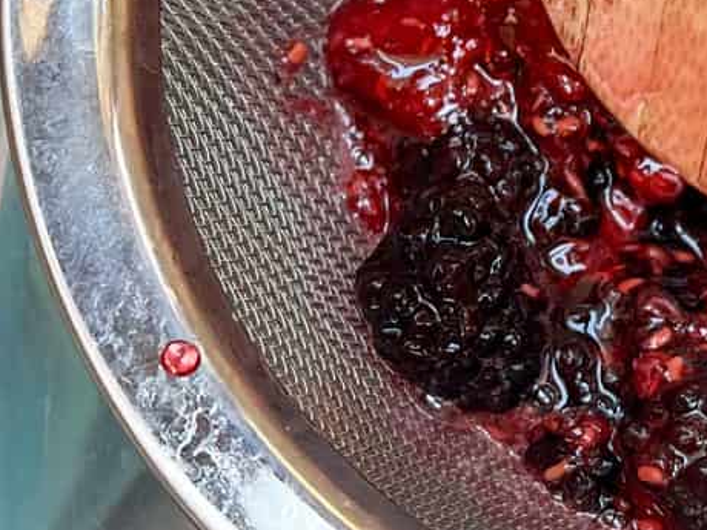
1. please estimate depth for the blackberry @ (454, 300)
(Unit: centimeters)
29.7 cm
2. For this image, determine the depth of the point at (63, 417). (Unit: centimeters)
32.3 cm
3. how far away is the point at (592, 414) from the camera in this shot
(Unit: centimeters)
30.1 cm
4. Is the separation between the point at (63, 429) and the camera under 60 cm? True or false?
true
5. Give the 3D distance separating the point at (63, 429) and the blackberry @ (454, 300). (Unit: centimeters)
5.3 cm
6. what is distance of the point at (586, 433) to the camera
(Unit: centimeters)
30.1 cm
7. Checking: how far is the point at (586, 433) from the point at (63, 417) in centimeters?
6.1 cm
